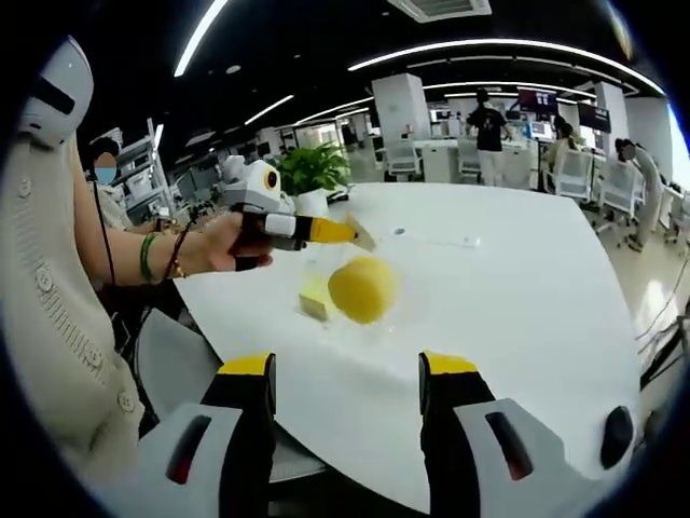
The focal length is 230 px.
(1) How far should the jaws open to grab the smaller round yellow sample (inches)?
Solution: 2.9 inches
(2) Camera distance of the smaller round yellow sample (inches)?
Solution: 9.5 inches
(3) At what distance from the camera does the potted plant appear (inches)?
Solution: 34.8 inches
